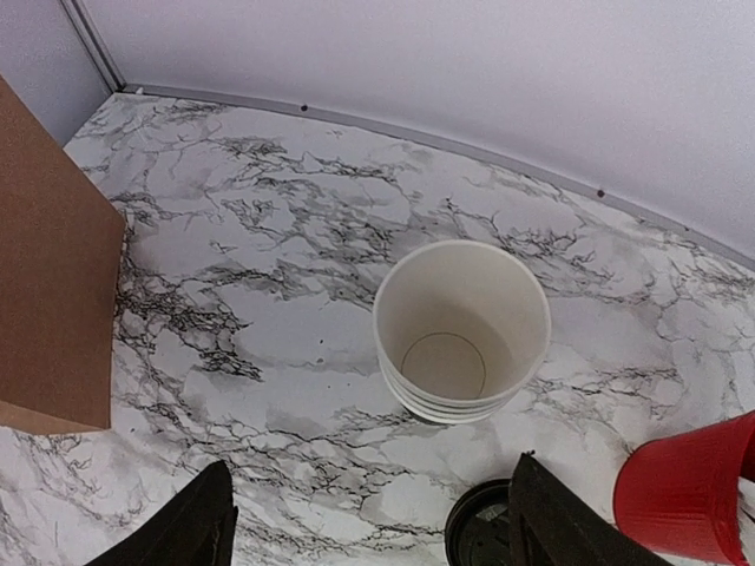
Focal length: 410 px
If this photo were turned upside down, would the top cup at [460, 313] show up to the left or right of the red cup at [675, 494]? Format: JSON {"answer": "right"}
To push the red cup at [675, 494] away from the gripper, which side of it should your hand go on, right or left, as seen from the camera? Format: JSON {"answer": "left"}
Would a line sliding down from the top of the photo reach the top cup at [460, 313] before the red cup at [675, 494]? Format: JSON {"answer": "yes"}
